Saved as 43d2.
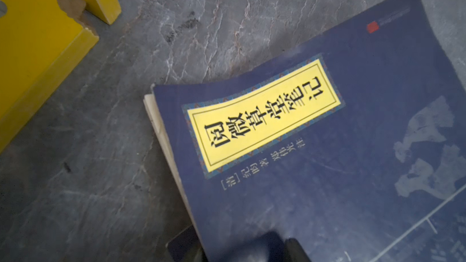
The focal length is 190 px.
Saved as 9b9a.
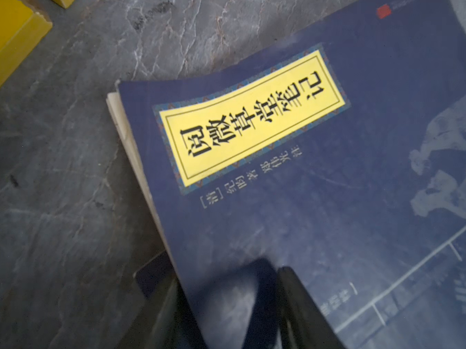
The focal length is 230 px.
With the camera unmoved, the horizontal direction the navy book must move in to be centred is left.
